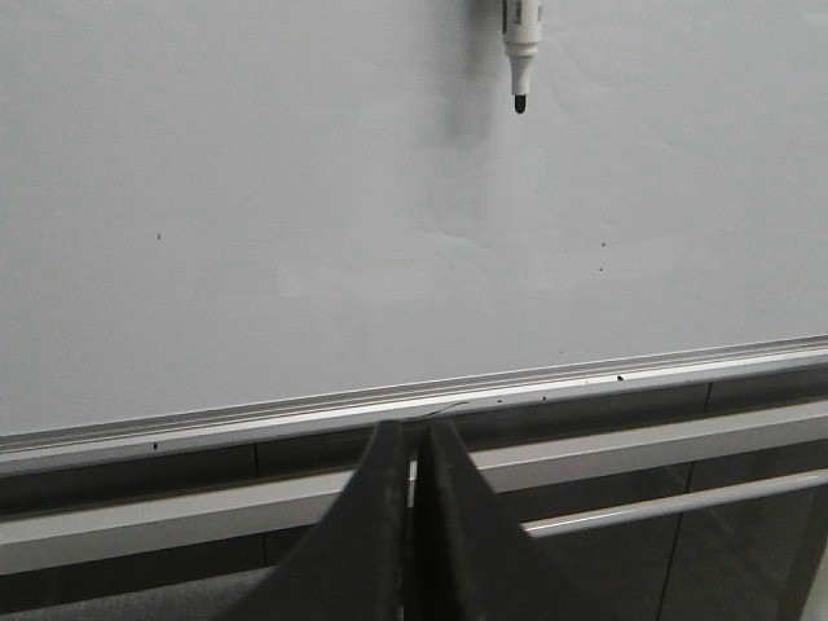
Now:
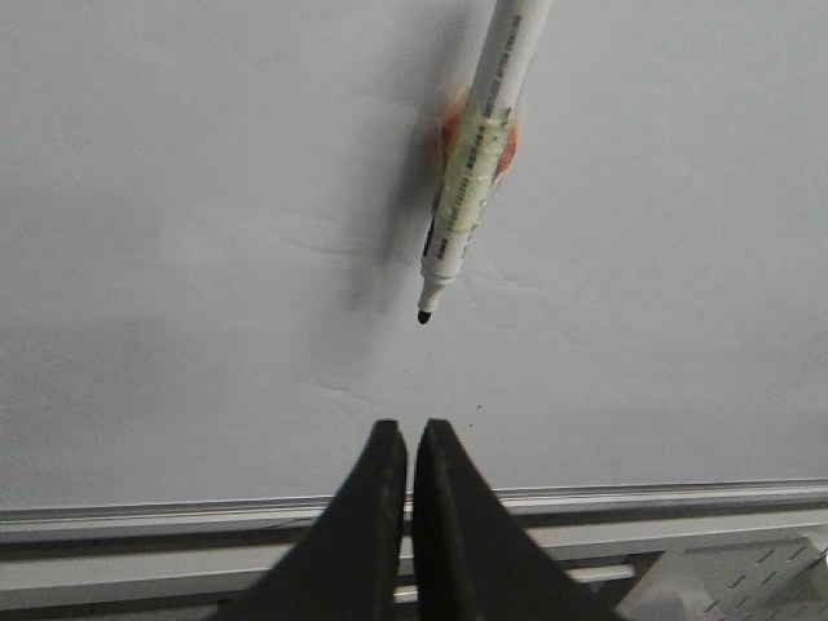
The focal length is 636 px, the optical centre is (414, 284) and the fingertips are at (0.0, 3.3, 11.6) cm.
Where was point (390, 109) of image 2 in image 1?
out of view
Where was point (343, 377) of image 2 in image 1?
[463, 221]
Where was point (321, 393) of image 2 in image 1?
[446, 244]
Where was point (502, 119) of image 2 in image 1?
out of view
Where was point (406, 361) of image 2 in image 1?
[519, 192]
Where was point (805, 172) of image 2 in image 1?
out of view
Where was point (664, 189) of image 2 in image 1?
out of view
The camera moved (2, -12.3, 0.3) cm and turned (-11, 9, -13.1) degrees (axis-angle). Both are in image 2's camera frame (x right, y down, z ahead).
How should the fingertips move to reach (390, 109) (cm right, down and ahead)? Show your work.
Same point in image 1: out of view, so can't triangulate
Estimated depth ≈ 20.6 cm
Right of the camera = (x − centre x) × depth ÷ focal length = (390 − 414) × 20.6 ÷ 636 = -0.8 cm
Down from the camera = (y − centre y) × depth ÷ focal length = (109 − 284) × 20.6 ÷ 636 = -5.7 cm
From the fingertips = (right, down, depth) − fingertips = (-0.8, -5.7, 20.6) − (0.0, 3.3, 11.6) = (-0.8, -9.0, 9.0) cm
Would the fingertips close on that exact spot? no
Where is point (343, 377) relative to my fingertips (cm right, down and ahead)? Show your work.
Same point in image 1: (463, 221)
Lens distortion: small
Corrected for the turn = (463, 221) rotated by (11, -9, 13.1) degrees = (391, 97)
Disparity in y = 97 − 377 = -280 px
Pixels from centre = 97 − 284 = -187 px
Depth = (focal length × move down − pixels from centre × move ahead) ÷ disparity = (636 × (-12.3) − (-187) × 0.3) ÷ (-280) = (-7822.8 − (-56.1)) ÷ (-280) = -7766.7 ÷ (-280) = 27.7 cm
Right of the camera = (x − centre x) × depth ÷ focal length = (343 − 414) × 27.7 ÷ 636 = -3.1 cm
Down from the camera = (y − centre y) × depth ÷ focal length = (377 − 284) × 27.7 ÷ 636 = 4.1 cm
From the fingertips = (right, down, depth) − fingertips = (-3.1, 4.1, 27.7) − (0.0, 3.3, 11.6) = (-3.1, 0.8, 16.1) cm
Would the fingertips close on that exact spot? no
